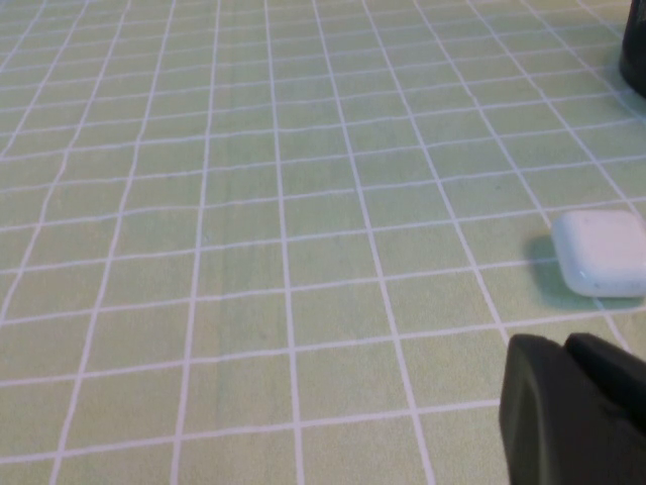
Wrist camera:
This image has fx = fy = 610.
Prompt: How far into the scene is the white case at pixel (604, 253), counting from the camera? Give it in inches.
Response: Around 11.1 inches.

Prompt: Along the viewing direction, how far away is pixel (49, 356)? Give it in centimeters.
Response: Around 28.8 centimeters.

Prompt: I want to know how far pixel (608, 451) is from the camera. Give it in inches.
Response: Around 2.8 inches.

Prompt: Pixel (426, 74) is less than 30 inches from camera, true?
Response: Yes.

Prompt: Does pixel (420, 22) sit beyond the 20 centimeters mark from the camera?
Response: Yes.

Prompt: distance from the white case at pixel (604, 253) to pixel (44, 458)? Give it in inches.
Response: Around 10.1 inches.

